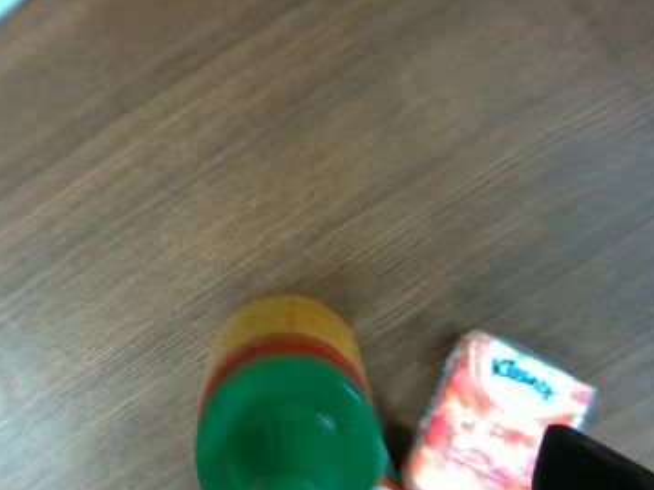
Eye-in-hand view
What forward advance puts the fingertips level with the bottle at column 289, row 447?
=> 0.021 m.
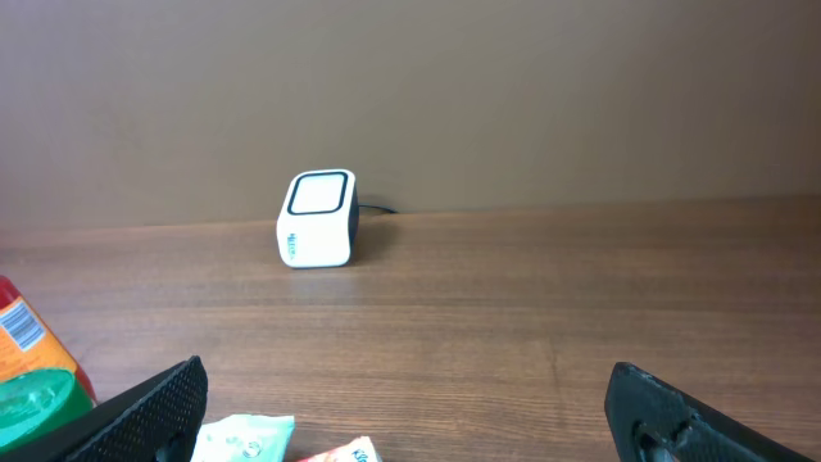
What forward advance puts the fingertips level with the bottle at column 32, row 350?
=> 0.149 m.
